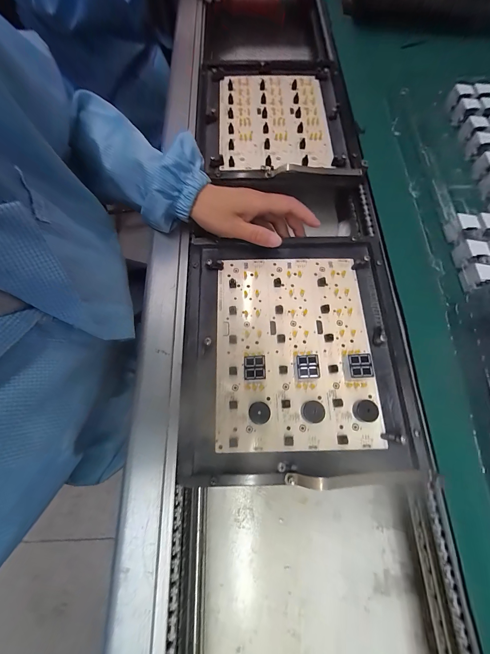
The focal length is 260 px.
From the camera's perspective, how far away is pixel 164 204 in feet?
0.91

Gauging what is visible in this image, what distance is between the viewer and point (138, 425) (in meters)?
0.26

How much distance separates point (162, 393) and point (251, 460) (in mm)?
111

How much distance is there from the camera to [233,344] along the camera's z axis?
0.941 feet

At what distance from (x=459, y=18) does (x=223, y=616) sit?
3.302 ft

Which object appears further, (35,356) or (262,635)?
(262,635)

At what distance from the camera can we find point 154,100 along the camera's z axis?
71.8 cm

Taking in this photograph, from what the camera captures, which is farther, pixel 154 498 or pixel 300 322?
pixel 300 322

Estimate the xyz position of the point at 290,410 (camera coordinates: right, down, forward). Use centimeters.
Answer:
(4.6, 8.5, 26.2)

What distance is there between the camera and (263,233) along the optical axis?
11.39 inches

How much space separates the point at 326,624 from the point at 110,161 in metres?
0.57

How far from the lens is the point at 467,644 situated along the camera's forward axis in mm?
211

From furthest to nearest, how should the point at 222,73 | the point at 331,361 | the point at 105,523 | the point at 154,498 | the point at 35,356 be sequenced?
the point at 105,523
the point at 222,73
the point at 331,361
the point at 154,498
the point at 35,356

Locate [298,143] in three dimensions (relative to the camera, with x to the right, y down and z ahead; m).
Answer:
(0.080, -0.274, 0.385)

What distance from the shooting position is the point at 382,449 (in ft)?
0.83

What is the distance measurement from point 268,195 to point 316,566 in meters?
0.43

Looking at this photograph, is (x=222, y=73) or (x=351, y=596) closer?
(x=351, y=596)

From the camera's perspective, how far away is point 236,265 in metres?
0.32

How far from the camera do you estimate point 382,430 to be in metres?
0.26

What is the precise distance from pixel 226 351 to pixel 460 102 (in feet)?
1.67

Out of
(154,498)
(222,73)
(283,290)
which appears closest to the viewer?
(154,498)

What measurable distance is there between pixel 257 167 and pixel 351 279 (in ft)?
0.68

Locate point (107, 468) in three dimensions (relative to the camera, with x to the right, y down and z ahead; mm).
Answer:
(-202, 208, 381)
